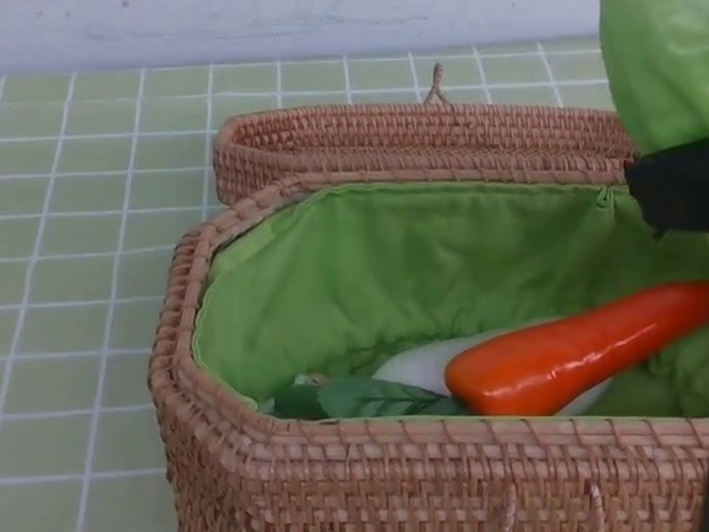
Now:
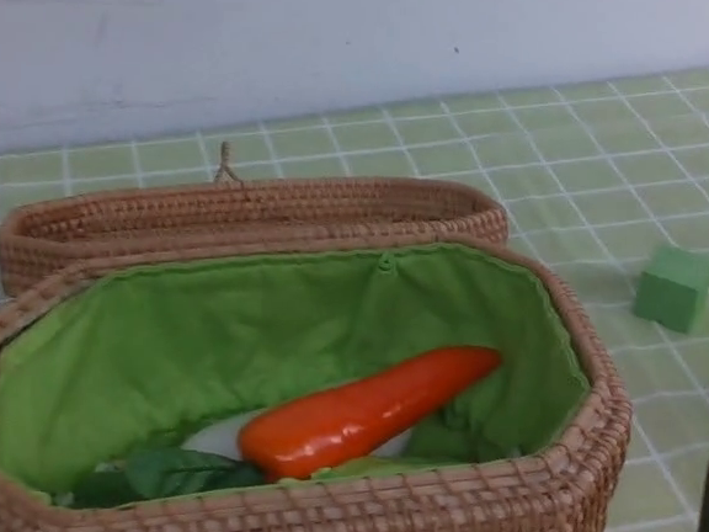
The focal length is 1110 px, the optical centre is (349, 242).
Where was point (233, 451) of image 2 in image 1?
[436, 379]
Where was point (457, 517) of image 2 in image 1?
[664, 471]
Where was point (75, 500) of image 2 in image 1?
[277, 409]
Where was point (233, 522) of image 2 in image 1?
[432, 449]
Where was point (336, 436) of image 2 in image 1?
[541, 374]
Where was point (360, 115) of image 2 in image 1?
[576, 43]
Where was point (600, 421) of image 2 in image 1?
out of view
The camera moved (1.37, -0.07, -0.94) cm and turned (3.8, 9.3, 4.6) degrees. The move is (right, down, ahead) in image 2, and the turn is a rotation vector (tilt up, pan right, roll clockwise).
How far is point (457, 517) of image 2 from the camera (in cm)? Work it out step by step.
Same point in image 1: (664, 471)
Lens distortion: small
With the camera's turn undone = (664, 471) rotated by (-3.8, -9.3, -4.6) degrees = (499, 521)
Shift in x = 499 - 457 = 42 px
Pixels from centre = 499 - 349 = 150 px
Depth = (focal length * move right - pixels from centre * move ahead) / shift = (1110 * 1.37 - 150 * (-0.94)) / 42 = (1520.7 - (-141)) / 42 = 1661.7 / 42 = 39.6 cm
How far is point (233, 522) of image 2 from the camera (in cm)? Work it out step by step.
Same point in image 1: (432, 449)
Lens distortion: small
With the camera's turn undone = (432, 449) rotated by (-3.8, -9.3, -4.6) degrees = (271, 526)
Shift in x = 271 - 233 = 38 px
Pixels from centre = 271 - 349 = -78 px
Depth = (focal length * move right - pixels from centre * move ahead) / shift = (1110 * 1.37 - (-78) * (-0.94)) / 38 = (1520.7 - 73.32) / 38 = 1447.38 / 38 = 38.1 cm
